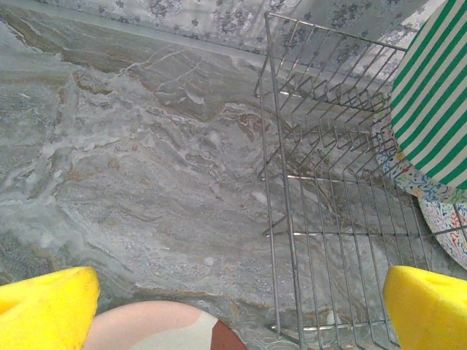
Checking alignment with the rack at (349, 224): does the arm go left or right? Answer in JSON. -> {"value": "right"}
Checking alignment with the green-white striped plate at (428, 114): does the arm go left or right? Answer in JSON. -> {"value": "right"}
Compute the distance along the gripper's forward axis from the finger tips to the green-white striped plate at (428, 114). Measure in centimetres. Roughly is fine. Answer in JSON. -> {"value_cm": 30}
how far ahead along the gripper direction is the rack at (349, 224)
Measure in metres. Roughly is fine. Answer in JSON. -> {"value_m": 0.29}
